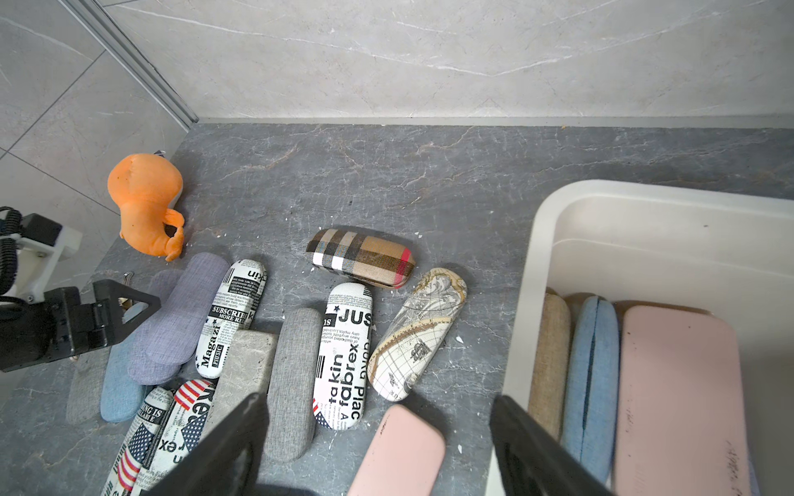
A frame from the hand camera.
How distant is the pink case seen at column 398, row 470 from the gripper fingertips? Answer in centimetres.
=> Around 23.0 cm, I'd say.
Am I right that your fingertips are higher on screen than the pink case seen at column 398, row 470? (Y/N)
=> Y.
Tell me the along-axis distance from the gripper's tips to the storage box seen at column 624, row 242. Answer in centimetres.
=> Roughly 13.3 cm.
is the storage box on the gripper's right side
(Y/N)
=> Y
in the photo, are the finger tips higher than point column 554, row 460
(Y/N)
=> Y.
